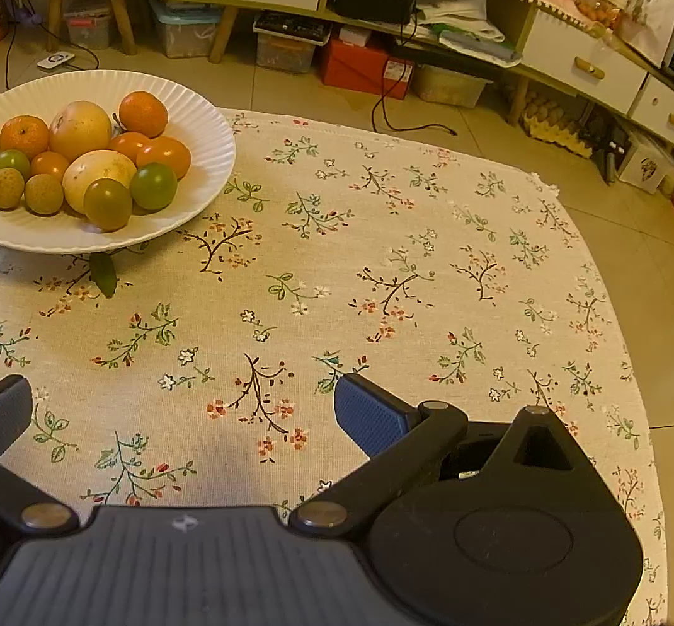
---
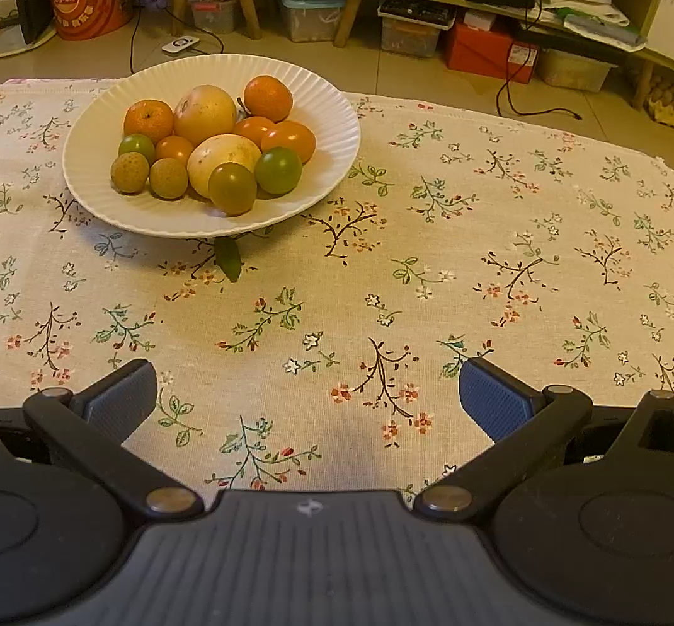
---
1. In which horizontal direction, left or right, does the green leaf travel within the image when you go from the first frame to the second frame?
right
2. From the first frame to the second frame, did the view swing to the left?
yes
